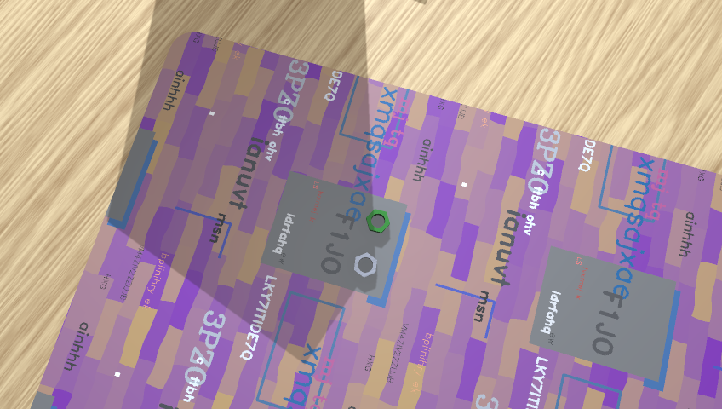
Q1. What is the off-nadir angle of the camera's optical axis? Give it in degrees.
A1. 9

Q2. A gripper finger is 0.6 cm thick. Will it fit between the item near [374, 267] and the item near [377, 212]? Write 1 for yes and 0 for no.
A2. 1

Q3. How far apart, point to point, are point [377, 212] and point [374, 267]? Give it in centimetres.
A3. 3.3

